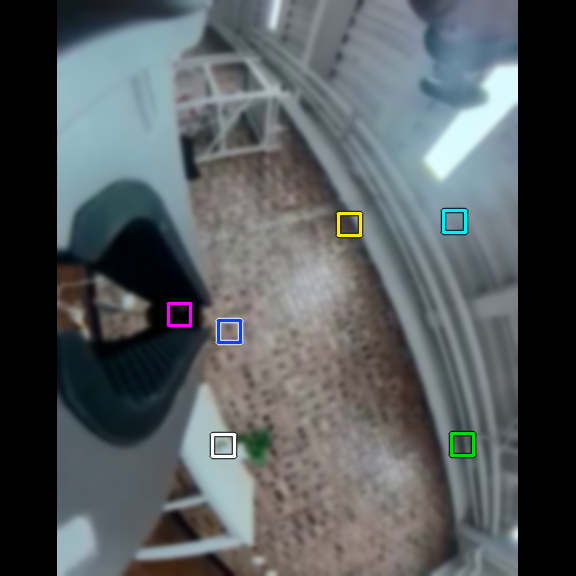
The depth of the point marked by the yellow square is 1.81 m.
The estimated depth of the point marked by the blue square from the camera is 1.38 m.
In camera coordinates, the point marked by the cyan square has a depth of 1.39 m.
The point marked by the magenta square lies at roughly 0.11 m from the camera.
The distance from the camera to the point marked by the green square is 1.28 m.
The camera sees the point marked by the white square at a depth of 0.83 m.
